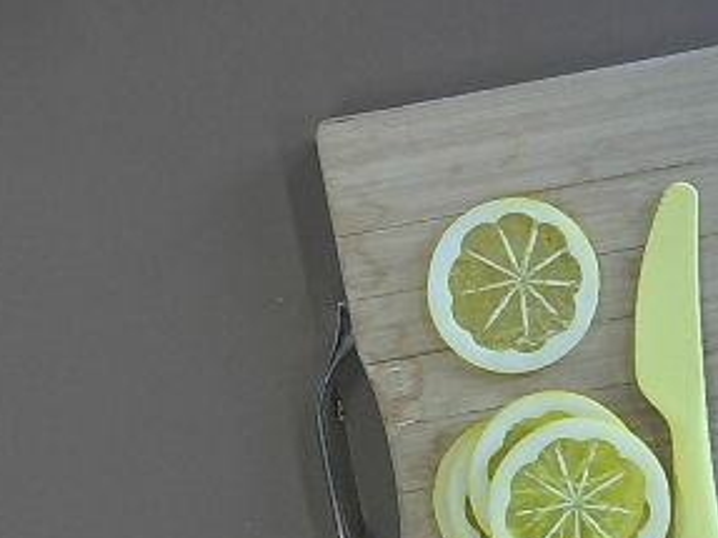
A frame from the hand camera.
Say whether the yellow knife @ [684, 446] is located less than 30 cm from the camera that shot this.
no

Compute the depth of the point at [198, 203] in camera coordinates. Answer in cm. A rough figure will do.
~41 cm

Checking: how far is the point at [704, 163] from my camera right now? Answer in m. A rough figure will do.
~0.40 m

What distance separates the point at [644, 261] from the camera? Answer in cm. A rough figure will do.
~39 cm

